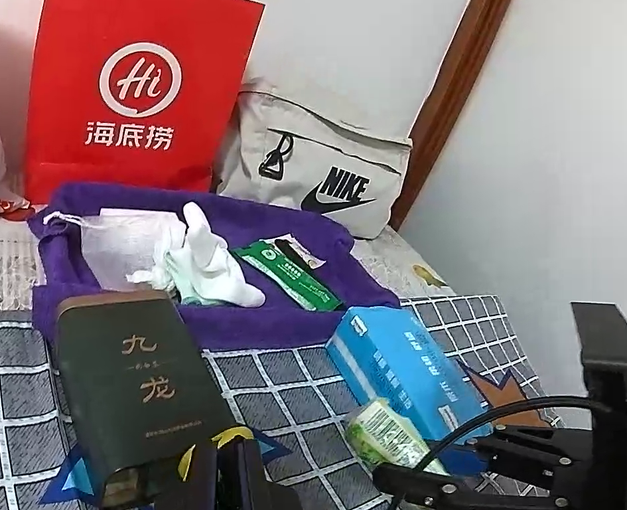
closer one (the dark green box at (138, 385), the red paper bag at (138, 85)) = the dark green box
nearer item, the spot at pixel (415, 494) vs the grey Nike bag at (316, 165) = the spot at pixel (415, 494)
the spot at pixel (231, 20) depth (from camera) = 15.2 inches
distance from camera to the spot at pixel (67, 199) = 13.9 inches
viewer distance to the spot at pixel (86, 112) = 14.3 inches
